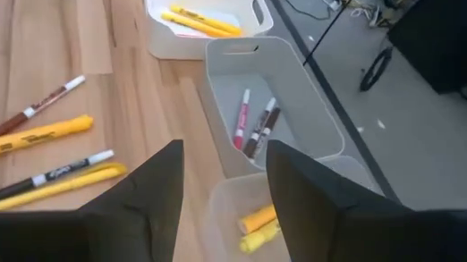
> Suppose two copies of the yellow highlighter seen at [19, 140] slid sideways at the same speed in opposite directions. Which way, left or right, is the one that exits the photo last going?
right
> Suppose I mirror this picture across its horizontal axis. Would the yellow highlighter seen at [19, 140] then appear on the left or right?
left
